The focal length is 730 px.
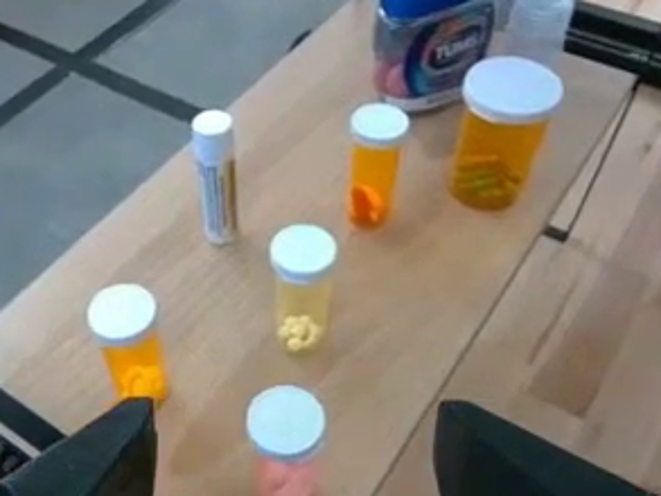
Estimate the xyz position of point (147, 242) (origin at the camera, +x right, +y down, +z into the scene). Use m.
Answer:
(-0.096, -0.003, 0.376)

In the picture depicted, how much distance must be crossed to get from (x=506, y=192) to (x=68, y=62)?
2.08 m

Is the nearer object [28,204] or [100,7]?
[28,204]

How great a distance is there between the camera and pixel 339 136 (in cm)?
43.2

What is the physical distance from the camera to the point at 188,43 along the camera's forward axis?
2.28m

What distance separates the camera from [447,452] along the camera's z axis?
0.334 ft

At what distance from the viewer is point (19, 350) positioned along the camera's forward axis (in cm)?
32.8

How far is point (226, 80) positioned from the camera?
7.051ft

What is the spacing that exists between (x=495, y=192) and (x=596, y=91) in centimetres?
12.8

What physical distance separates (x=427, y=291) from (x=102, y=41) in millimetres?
2169

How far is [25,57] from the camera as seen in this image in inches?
87.02

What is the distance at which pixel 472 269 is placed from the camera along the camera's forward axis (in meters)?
0.37

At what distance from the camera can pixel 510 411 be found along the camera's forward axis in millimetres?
489

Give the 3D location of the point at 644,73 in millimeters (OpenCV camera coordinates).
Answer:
(288, -161, 732)

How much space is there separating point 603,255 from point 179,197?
1.139ft

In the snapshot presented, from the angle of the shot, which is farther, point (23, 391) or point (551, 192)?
point (551, 192)

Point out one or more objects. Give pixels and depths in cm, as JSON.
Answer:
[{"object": "white vial", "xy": [215, 172], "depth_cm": 34.3}]

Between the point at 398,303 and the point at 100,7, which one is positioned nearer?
the point at 398,303
